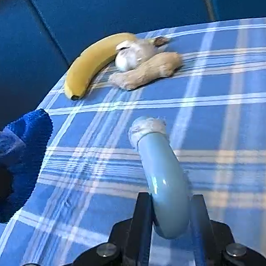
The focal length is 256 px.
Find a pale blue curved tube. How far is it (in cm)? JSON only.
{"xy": [167, 175], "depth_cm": 11.8}
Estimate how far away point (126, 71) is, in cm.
31.8
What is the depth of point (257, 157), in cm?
19.0
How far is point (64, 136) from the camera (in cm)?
28.7
